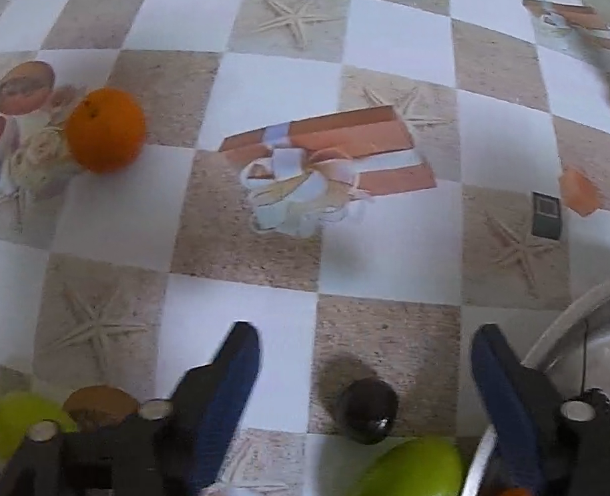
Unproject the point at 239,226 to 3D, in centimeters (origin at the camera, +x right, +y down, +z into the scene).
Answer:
(-3.0, -0.9, 18.4)

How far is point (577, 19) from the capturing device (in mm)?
240

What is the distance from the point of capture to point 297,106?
0.658 feet

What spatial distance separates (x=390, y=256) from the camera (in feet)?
0.602

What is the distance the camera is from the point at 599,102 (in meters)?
0.219

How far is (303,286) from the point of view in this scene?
7.03 inches

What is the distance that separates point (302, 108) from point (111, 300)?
0.433 feet

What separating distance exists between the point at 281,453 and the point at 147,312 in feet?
0.275

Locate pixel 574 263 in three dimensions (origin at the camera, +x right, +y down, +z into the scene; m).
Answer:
(0.143, 0.010, 0.186)

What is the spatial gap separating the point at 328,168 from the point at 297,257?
0.046 meters

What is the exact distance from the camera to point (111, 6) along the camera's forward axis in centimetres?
21.5

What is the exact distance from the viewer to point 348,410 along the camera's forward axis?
150 mm

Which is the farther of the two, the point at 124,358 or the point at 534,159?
the point at 534,159

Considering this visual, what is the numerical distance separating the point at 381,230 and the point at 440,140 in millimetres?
61

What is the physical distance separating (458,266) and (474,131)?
7.7cm

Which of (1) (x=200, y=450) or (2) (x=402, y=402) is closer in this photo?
(1) (x=200, y=450)

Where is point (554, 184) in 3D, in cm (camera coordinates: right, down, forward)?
(13.9, -3.4, 19.8)

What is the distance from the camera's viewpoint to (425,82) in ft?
0.688

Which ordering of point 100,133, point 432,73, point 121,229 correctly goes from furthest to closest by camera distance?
point 432,73, point 121,229, point 100,133

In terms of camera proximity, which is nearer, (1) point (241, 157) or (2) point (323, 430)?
(2) point (323, 430)

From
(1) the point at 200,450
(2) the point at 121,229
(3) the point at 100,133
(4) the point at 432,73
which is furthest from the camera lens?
(4) the point at 432,73

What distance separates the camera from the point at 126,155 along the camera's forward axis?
173 mm

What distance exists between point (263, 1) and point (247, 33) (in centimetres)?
2.9
